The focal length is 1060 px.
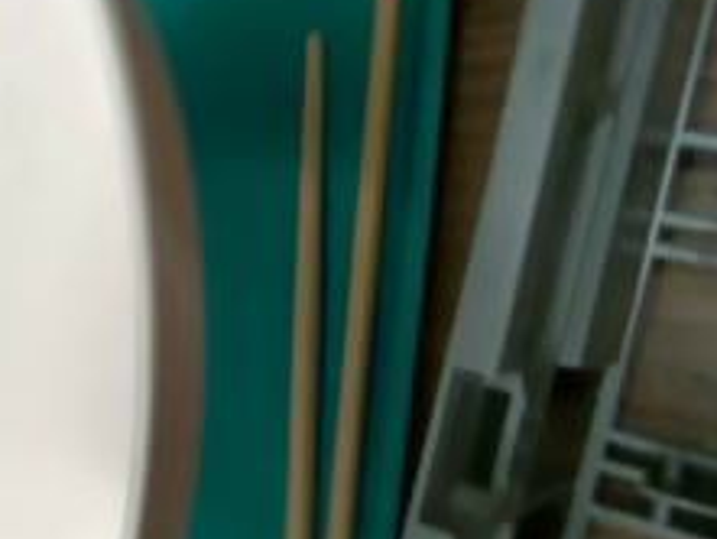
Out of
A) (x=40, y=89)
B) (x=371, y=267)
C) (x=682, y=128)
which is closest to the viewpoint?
(x=40, y=89)

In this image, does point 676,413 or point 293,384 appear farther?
point 293,384

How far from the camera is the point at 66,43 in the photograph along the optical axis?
0.127 metres

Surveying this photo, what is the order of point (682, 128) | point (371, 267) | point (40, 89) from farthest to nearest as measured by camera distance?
point (371, 267) → point (682, 128) → point (40, 89)

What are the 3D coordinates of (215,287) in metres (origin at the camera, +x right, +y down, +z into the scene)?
(-0.044, 0.005, 0.318)

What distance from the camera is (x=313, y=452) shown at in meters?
0.301

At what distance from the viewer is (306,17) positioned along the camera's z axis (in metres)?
0.309

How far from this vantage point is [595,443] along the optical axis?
0.860 ft

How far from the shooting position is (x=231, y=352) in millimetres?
315

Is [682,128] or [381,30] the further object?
[381,30]

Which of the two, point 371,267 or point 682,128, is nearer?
point 682,128

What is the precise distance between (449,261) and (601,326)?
0.061m

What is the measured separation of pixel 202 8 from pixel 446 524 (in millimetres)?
194

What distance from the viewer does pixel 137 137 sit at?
0.319ft

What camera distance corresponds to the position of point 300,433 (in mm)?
301

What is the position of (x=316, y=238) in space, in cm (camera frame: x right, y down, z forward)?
(-1.3, -0.9, 30.2)

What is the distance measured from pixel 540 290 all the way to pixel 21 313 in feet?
0.334

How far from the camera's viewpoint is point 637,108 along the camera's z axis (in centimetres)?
22.1

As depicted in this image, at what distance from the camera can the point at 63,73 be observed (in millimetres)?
126

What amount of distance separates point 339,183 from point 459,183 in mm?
34

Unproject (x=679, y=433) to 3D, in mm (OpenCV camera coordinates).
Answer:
(76, 40, 267)

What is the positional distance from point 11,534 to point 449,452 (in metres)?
0.086
